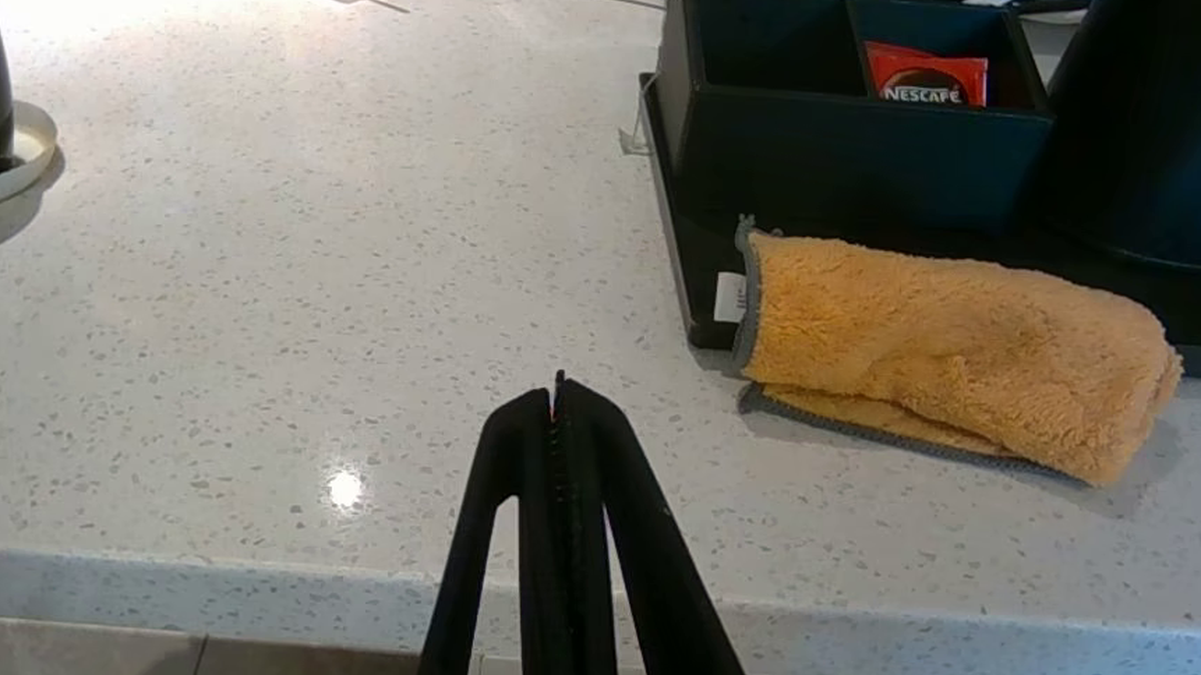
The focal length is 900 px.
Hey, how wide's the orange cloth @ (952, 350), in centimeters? roughly 6.8 centimeters
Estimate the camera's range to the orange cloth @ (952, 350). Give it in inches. roughly 12.4 inches
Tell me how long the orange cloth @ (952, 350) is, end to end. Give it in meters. roughly 0.155 meters
